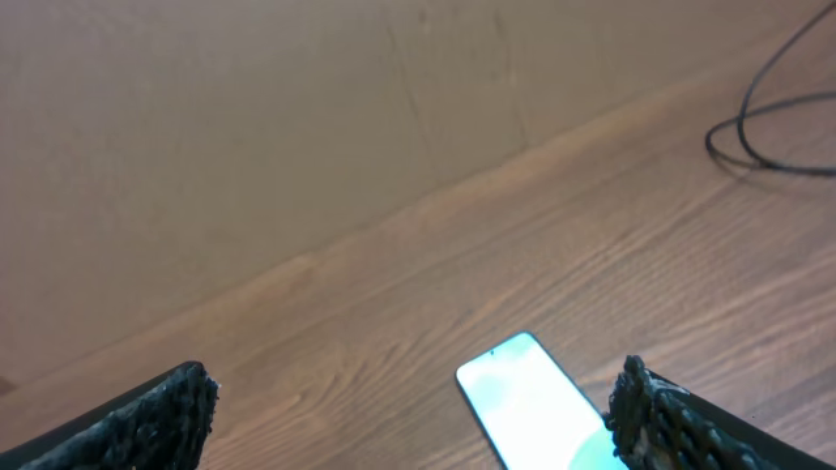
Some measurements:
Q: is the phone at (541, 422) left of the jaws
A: No.
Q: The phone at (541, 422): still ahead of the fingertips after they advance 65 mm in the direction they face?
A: Yes.
